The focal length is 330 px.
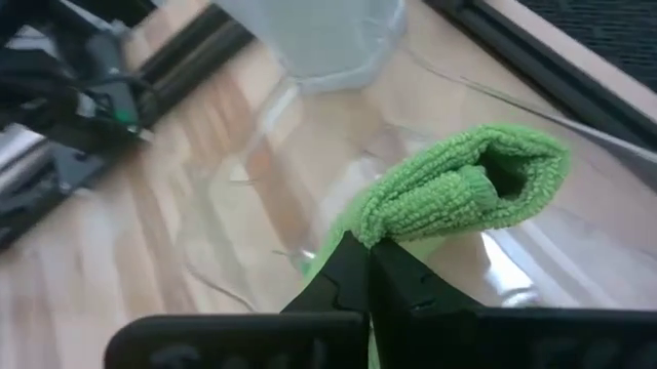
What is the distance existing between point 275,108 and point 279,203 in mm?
100

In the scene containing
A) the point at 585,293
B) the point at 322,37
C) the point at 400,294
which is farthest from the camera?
the point at 322,37

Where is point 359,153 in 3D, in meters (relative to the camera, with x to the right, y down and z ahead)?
(0.025, -0.028, 0.281)

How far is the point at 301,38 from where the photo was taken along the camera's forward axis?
0.818 feet

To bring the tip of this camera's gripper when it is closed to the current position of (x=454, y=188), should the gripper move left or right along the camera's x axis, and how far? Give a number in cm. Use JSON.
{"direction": "right", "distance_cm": 2.4}

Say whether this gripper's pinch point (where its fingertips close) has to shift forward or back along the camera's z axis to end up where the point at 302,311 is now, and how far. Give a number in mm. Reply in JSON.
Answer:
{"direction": "back", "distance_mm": 52}

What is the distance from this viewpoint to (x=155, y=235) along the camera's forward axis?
33.5 cm

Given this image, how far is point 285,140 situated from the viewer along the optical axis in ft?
1.025

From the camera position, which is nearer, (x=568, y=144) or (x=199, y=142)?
(x=568, y=144)

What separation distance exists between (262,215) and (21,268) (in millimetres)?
338

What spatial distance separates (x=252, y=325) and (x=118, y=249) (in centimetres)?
38.6

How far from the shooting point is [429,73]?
0.280 m

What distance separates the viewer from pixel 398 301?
0.219ft

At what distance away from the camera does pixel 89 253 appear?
0.362 metres

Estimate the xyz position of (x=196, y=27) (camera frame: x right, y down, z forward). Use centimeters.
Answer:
(-15.6, -18.5, 38.3)

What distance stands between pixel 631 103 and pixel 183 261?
0.369 metres

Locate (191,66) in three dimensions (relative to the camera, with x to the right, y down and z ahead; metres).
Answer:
(-0.158, -0.137, 0.375)

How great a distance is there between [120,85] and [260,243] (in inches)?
10.70

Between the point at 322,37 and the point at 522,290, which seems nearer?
the point at 522,290

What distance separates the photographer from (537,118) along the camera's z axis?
237mm

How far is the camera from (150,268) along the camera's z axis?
325 mm

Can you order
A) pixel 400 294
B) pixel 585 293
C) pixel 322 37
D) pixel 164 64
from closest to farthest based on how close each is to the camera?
pixel 400 294, pixel 585 293, pixel 322 37, pixel 164 64

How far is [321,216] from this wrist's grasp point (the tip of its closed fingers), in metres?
0.167

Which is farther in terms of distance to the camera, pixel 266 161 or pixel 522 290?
pixel 266 161

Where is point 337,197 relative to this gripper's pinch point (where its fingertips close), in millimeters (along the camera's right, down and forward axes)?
(-5, -9, 166)

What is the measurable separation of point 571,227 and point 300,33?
226 millimetres

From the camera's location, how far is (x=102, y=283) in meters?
0.343
